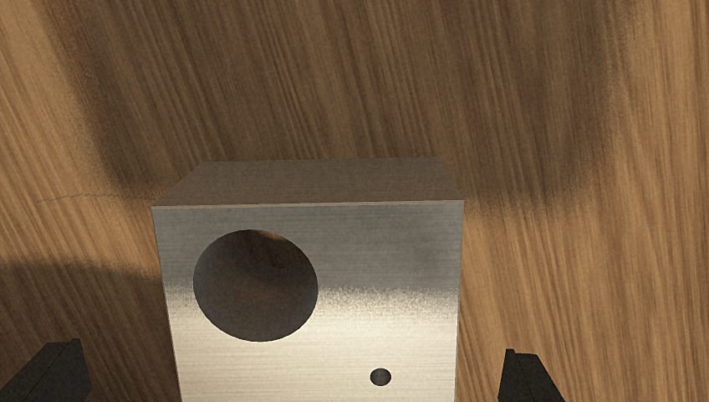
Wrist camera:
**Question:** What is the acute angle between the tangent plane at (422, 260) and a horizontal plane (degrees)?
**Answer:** 0

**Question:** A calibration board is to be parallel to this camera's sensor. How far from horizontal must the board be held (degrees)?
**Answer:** 19

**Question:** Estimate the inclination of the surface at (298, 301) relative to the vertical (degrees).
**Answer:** 0

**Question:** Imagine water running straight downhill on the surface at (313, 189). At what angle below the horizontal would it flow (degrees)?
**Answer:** 90

